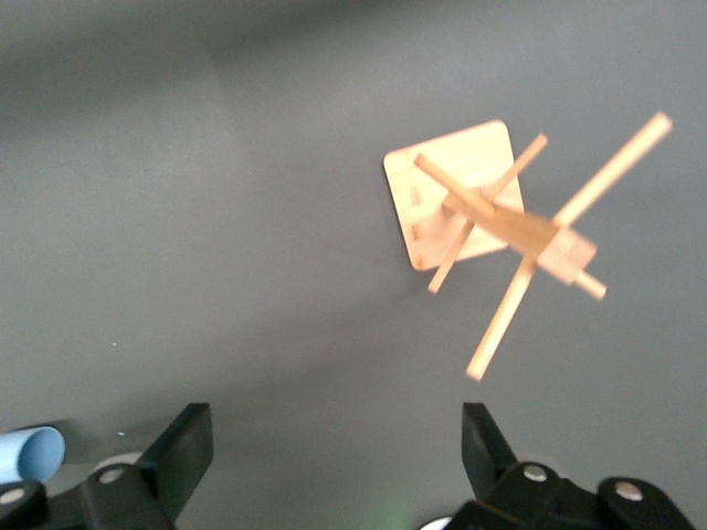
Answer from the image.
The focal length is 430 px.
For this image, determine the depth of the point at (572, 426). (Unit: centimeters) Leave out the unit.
64.4
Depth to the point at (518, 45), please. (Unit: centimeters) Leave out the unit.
52.8
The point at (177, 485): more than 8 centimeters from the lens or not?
Yes.
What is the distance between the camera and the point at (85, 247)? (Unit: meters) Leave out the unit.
0.599
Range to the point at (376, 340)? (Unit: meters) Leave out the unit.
0.620
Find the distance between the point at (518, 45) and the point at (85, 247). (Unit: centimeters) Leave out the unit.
63.9
